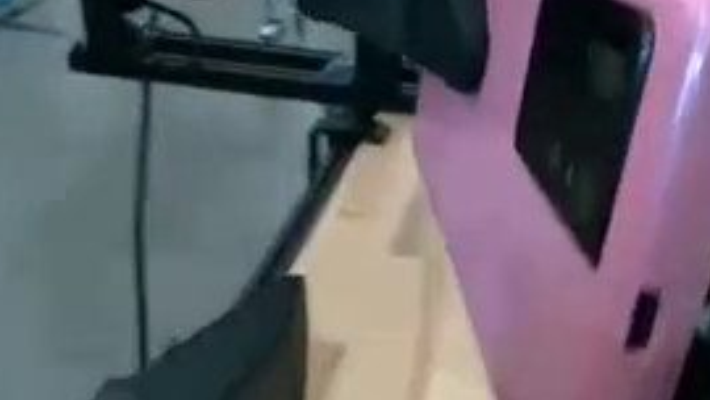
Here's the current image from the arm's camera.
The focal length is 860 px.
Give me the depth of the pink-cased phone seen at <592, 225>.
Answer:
Maybe 89 mm.
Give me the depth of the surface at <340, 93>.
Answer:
Maybe 736 mm.
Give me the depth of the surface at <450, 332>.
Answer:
Maybe 487 mm.
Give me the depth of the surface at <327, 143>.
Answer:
Maybe 702 mm.
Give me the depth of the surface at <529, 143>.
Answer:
Maybe 113 mm.
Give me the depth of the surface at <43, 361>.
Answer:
Maybe 1767 mm.
